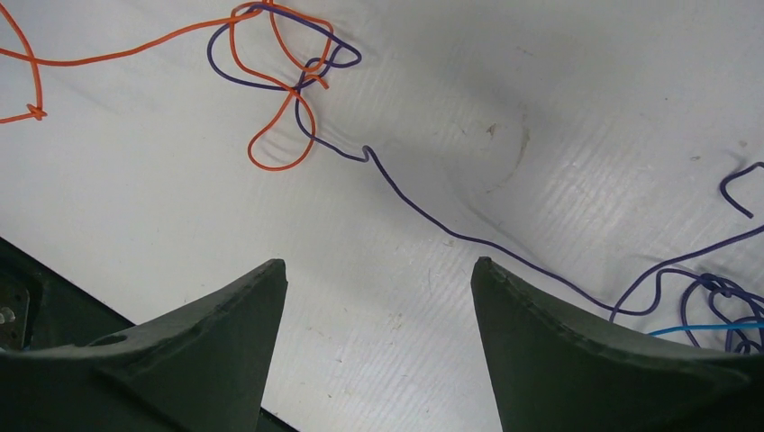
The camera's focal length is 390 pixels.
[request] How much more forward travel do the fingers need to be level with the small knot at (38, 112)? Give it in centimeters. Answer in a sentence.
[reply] Depth-wise, along the approach, the small knot at (38, 112) lies in front of the fingers by 13.5 cm.
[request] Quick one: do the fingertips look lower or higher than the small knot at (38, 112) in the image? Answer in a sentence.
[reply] In the image, the fingertips appear lower than the small knot at (38, 112).
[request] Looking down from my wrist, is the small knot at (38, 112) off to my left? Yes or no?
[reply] yes
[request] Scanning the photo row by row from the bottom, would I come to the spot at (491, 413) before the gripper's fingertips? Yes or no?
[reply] Yes.
